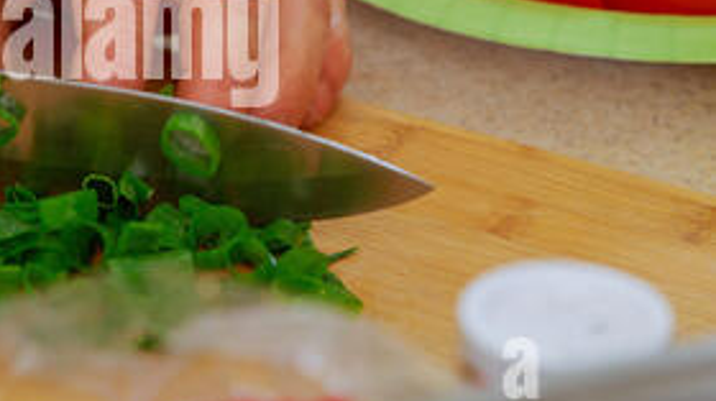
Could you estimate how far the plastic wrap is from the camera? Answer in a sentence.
In camera coordinates, the plastic wrap has a depth of 604 mm.
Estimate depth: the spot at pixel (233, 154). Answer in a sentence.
Relative to the camera, the spot at pixel (233, 154) sits at a depth of 649 mm.
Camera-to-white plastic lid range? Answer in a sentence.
The white plastic lid sits 547 mm from the camera.
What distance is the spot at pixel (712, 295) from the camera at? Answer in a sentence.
Along the camera's viewing axis, the spot at pixel (712, 295) is 635 mm out.
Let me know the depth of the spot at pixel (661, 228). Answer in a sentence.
The z-distance from the camera to the spot at pixel (661, 228) is 663 mm.
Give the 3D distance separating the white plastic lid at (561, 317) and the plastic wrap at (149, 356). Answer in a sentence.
The segment joining the white plastic lid at (561, 317) and the plastic wrap at (149, 356) has a length of 118 mm.
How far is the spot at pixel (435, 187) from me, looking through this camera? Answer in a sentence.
The spot at pixel (435, 187) sits 681 mm from the camera.
